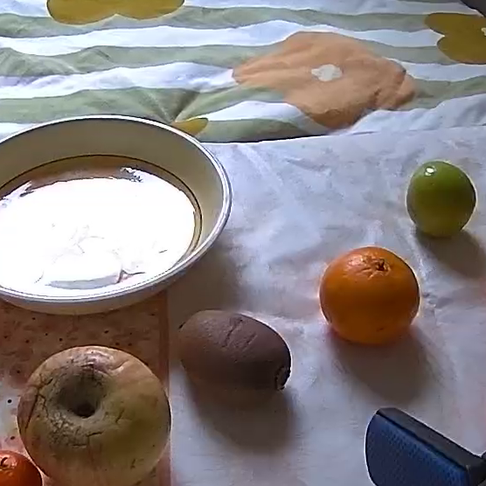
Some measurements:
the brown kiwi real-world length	6.2 cm
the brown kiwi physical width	4.1 cm
